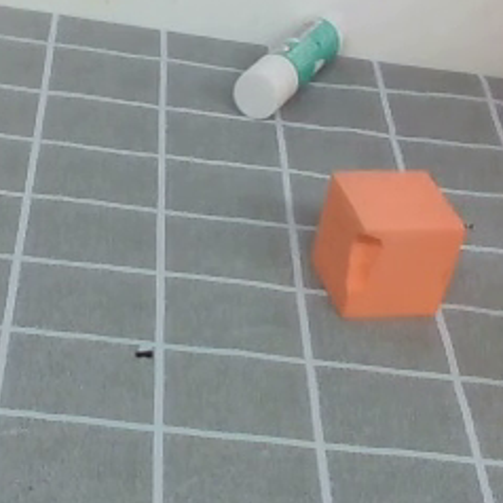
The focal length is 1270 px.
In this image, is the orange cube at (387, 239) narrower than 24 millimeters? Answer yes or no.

no

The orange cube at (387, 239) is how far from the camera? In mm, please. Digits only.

424

